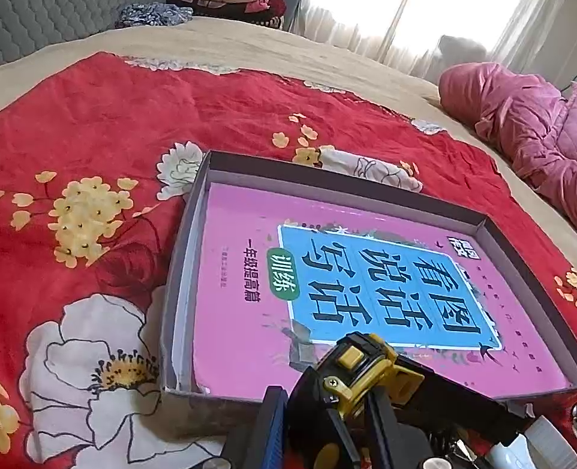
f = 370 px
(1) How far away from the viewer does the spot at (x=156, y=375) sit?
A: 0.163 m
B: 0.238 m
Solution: A
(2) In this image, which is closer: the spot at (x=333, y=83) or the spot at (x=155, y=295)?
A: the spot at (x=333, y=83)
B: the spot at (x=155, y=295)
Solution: B
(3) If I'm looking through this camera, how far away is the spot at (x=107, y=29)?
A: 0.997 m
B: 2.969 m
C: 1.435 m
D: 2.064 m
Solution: A
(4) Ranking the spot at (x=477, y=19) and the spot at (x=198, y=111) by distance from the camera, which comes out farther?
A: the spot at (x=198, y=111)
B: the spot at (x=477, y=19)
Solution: B
